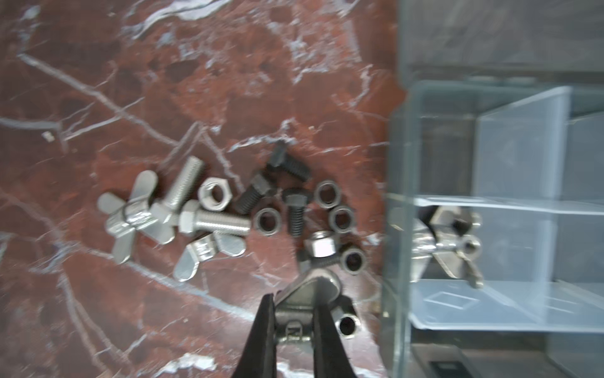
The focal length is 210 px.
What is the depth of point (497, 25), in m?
0.167
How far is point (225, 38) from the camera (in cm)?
16.9
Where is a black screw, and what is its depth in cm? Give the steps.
Pixel: (282, 160)
Edge pixels: (272, 153), (309, 168)
Size in pixels = sqrt((309 - 272)^2 + (168 - 153)^2) = 40 px
Actual size: about 3.0 cm
Distance from the camera = focal length * actual size / size in pixels = 210 * 3.0 / 40 = 15.8 cm
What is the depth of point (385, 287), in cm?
16.8
